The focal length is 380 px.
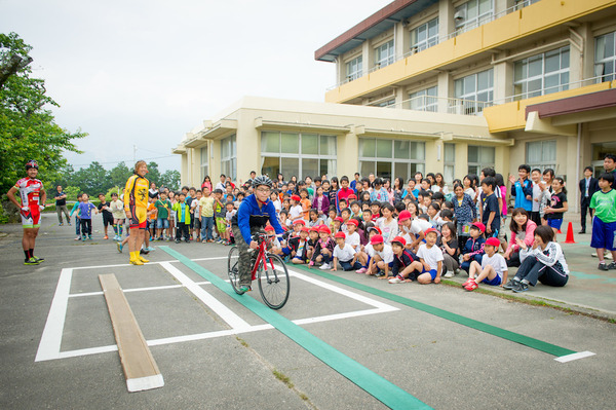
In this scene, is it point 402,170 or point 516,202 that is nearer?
point 516,202

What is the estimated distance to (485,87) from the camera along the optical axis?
25.7 m

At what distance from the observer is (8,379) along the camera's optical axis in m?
3.49

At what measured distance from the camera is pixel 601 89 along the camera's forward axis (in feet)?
59.7

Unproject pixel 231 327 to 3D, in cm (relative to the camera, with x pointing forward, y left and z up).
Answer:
(483, 97, -154)

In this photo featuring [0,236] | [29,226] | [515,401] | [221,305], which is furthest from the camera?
[0,236]

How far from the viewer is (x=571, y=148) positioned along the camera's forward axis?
68.9 ft

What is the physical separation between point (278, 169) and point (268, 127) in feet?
7.11

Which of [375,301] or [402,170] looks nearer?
[375,301]

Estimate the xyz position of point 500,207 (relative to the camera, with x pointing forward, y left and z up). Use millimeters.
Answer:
(8539, -4300, -46)

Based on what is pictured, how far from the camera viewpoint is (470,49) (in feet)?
81.0

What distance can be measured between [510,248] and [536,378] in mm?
4211

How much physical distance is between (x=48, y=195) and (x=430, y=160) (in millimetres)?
69737

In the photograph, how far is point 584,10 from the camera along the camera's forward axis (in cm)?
1875

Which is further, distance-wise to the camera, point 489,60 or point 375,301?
point 489,60

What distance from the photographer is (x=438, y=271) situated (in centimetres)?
714

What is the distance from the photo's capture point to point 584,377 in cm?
346

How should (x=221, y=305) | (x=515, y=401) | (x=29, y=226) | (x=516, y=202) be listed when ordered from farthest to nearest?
(x=516, y=202), (x=29, y=226), (x=221, y=305), (x=515, y=401)

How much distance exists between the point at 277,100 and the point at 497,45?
14.2m

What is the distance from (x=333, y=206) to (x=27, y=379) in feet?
30.6

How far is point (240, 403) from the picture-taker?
3.06m

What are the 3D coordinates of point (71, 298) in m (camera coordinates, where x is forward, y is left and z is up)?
(6.18, 3.83, -1.51)

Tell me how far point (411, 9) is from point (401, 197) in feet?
74.9
